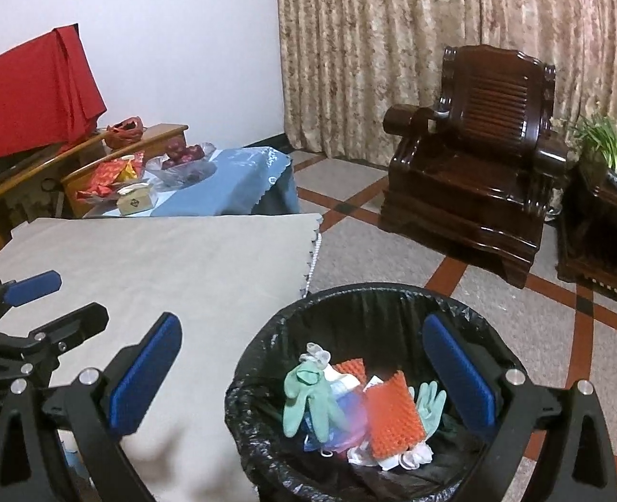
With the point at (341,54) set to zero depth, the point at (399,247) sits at -0.54 m.
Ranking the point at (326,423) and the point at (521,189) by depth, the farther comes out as the point at (521,189).
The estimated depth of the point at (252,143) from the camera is 2.45 m.
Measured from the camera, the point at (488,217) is 1.04 m away.
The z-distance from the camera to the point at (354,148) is 2.29 m.
